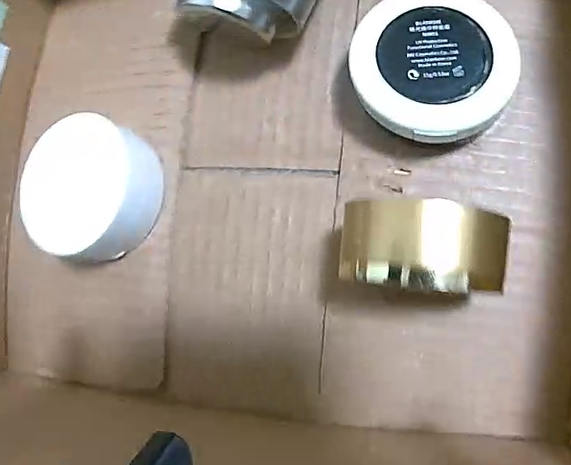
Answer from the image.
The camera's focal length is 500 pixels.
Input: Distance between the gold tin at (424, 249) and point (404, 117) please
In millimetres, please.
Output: 60 millimeters
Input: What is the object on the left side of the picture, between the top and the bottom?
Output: It is a plain white round lid or container lying tilted.
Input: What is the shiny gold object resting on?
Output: The gold object is resting on the bottom of a cardboard box.
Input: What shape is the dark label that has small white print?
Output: The dark label is round.
